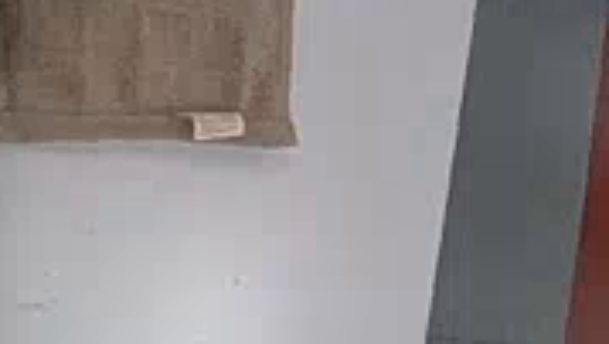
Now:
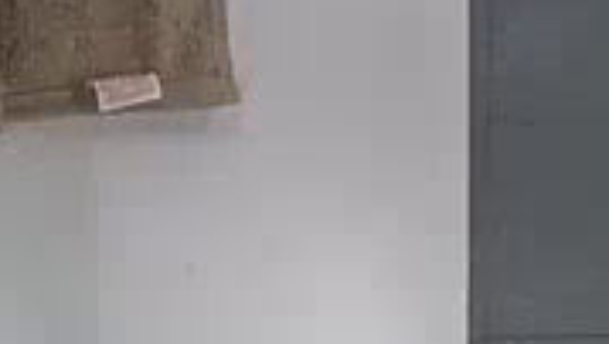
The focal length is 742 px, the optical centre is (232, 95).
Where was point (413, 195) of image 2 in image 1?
[403, 235]
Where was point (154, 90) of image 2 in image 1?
[238, 127]
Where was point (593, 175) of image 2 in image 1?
[469, 202]
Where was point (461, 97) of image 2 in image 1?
[448, 159]
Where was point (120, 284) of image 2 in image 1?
[186, 285]
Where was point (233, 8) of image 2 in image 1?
[298, 66]
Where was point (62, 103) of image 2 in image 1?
[167, 132]
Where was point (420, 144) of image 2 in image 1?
[414, 194]
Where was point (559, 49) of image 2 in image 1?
hidden
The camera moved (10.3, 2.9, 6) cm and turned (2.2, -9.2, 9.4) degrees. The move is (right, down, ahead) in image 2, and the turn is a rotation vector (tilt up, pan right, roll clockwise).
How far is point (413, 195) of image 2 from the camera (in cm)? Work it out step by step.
Same point in image 1: (403, 235)
Lens distortion: small
Corrected for the turn = (403, 235) rotated by (-2.2, 9.2, -9.4) degrees = (561, 231)
Disparity in x = 561 − 413 = 148 px
Pixels from centre = 561 − 232 = 329 px
Depth = (focal length × move right − pixels from centre × move ahead) ÷ disparity = (742 × 10.3 − 329 × 6) ÷ 148 = (7642.6 − 1974) ÷ 148 = 5668.6 ÷ 148 = 38.3 cm
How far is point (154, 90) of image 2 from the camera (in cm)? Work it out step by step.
Same point in image 1: (238, 127)
Lens distortion: small
Corrected for the turn = (238, 127) rotated by (-2.2, 9.2, -9.4) degrees = (366, 145)
Disparity in x = 366 − 154 = 212 px
Pixels from centre = 366 − 232 = 134 px
Depth = (focal length × move right − pixels from centre × move ahead) ÷ disparity = (742 × 10.3 − 134 × 6) ÷ 212 = (7642.6 − 804) ÷ 212 = 6838.6 ÷ 212 = 32.3 cm
